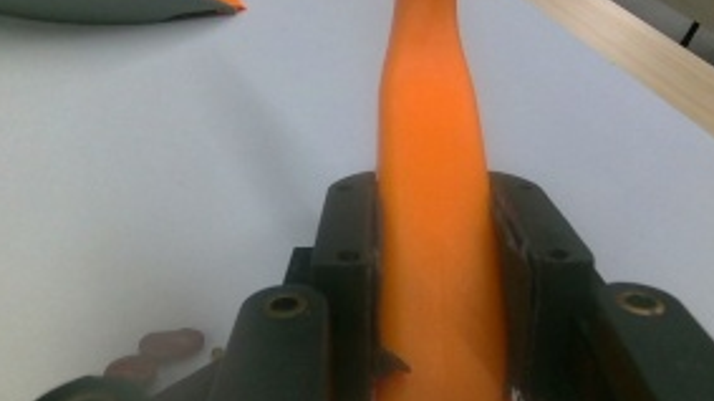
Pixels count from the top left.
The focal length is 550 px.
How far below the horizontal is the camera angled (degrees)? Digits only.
49
